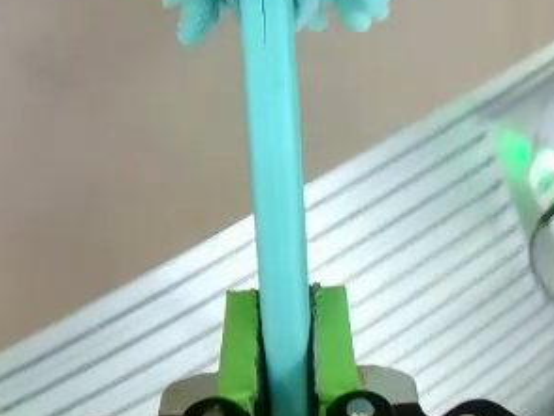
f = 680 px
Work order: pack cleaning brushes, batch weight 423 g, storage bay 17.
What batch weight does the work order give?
423 g
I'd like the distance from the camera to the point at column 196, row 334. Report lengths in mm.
667 millimeters
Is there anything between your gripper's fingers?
Yes, a light blue shaft is between them.
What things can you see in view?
A light blue object with a long straight shaft, green gripper fingers, a ridged pale surface, a plain brown surface and a blurry green glow.
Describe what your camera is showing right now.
Your green gripper fingers are around the long shaft of a light blue object, with a ridged whitish surface and a brownish area behind it.
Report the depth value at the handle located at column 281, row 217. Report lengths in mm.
126 millimeters
